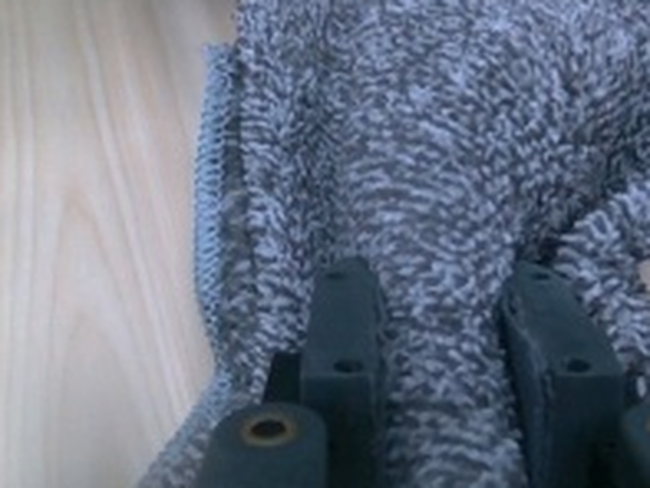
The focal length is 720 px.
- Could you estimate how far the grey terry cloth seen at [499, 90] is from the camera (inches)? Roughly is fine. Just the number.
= 4
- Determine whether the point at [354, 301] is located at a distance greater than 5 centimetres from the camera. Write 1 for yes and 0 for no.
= 1
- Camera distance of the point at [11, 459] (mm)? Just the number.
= 172
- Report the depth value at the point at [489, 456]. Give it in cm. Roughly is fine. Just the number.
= 7
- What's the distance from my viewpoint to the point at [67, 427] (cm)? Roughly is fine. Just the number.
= 18
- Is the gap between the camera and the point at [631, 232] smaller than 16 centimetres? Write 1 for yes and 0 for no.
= 1
